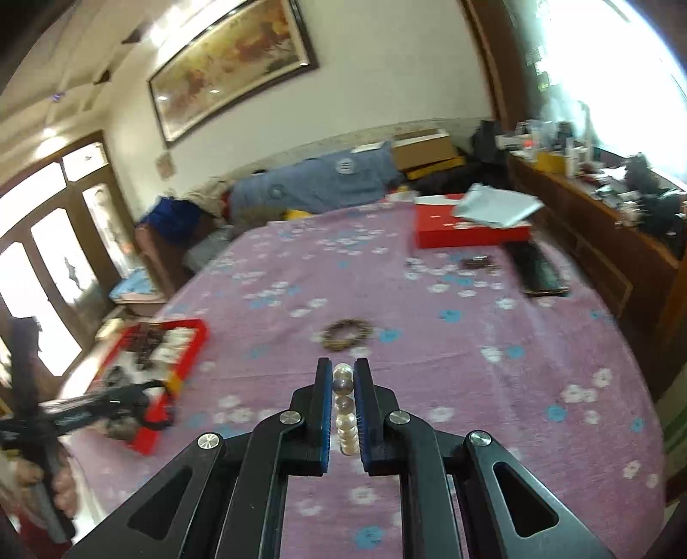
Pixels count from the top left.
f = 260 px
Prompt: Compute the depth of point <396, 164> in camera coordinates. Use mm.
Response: 1249

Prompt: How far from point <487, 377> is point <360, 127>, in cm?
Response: 192.3

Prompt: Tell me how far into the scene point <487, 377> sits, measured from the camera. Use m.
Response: 0.236

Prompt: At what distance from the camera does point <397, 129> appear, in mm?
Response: 1550

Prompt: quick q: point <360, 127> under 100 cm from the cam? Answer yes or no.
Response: No

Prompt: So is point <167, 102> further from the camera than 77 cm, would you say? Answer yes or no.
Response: Yes

